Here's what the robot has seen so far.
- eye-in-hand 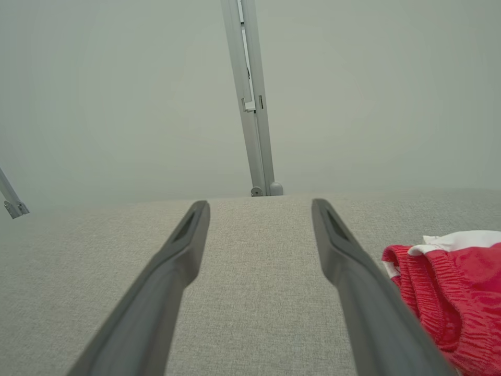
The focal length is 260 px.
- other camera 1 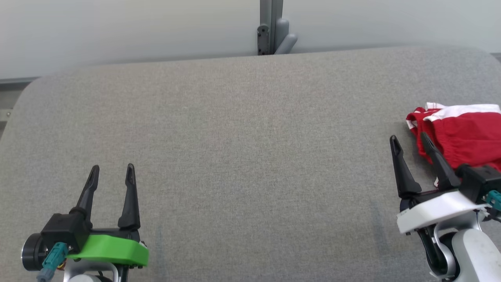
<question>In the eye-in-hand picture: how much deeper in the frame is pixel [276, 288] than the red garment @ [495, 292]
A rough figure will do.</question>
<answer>By about 4 inches.</answer>
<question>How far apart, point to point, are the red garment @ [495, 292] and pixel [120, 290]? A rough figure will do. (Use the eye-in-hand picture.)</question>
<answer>It's about 14 inches.</answer>
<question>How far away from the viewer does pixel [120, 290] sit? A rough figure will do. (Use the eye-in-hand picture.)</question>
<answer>12 inches.</answer>
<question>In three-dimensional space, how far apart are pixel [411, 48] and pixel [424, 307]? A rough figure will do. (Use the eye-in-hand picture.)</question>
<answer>Looks like 23 inches.</answer>
